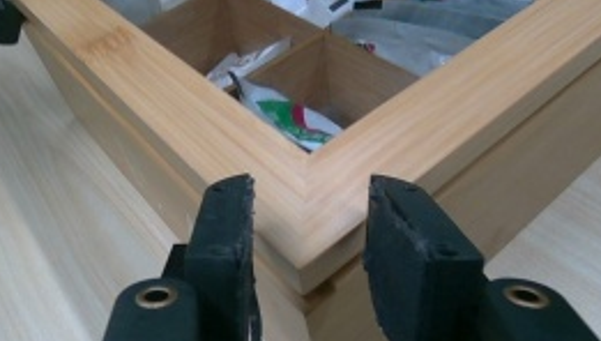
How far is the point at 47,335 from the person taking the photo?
0.656 ft

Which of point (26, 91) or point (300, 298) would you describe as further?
point (26, 91)

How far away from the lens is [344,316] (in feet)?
0.408

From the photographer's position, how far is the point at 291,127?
0.164 m

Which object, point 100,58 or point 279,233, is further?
point 100,58

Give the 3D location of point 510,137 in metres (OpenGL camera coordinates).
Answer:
(0.057, 0.009, -0.142)

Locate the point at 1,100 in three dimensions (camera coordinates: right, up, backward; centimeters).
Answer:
(-20.0, 4.7, -32.2)

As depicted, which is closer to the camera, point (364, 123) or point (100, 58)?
point (364, 123)

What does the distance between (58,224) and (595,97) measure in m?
0.238

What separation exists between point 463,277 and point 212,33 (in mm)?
196

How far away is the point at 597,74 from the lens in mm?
172

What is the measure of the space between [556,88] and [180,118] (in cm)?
10.2

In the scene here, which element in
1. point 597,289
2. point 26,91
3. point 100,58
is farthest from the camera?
point 26,91

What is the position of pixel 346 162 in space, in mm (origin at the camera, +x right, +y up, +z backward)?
(10, 2, -112)

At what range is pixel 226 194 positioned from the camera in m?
0.089

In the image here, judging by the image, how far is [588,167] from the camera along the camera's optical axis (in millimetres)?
229

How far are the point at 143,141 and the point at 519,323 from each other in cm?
13.4

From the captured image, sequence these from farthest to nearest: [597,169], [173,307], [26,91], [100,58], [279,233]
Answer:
1. [26,91]
2. [597,169]
3. [100,58]
4. [279,233]
5. [173,307]

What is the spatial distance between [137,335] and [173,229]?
0.542ft

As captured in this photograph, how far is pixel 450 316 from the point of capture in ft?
0.243

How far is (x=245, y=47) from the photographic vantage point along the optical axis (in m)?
0.242

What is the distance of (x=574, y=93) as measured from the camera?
167 mm
